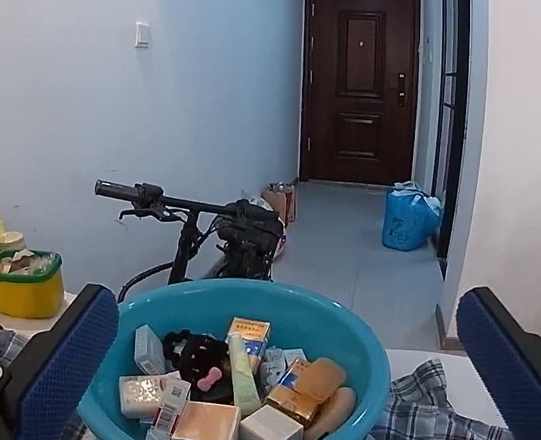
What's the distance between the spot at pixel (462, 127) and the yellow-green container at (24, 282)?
241.3 cm
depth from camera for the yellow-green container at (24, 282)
55.6 cm
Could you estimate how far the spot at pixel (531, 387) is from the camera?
6.7 cm
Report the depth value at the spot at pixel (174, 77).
159.7 cm
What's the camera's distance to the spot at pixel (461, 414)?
43.0 cm
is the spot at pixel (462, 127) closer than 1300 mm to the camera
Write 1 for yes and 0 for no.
0
